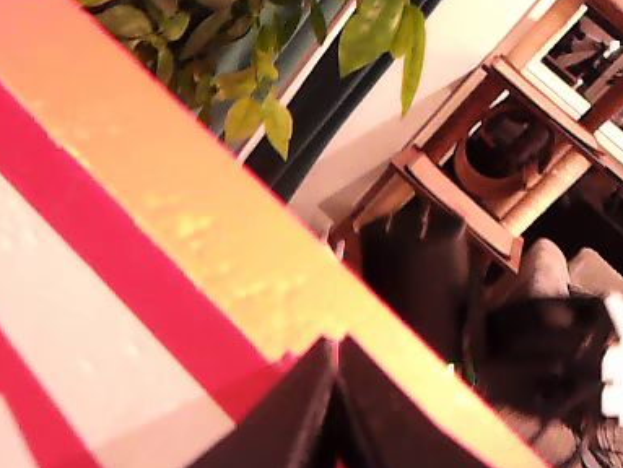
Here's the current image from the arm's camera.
1. Which object has the greater depth, point (545, 387) or point (394, 418)?
The more distant is point (545, 387).
2. Distance from point (545, 307) to point (500, 368)? (in mm)
Just about 42 mm.
3. Is point (545, 307) less than 800 mm from the camera?
yes
4. Distance of point (233, 400) from camera < 260 mm?
yes
5. Between point (313, 457) and point (456, 286), which is further from where the shot was taken?
Point (456, 286) is deeper.
6. What depth would a depth sensor at the camera report for point (500, 368)? (in mm)
I'd estimate 411 mm.
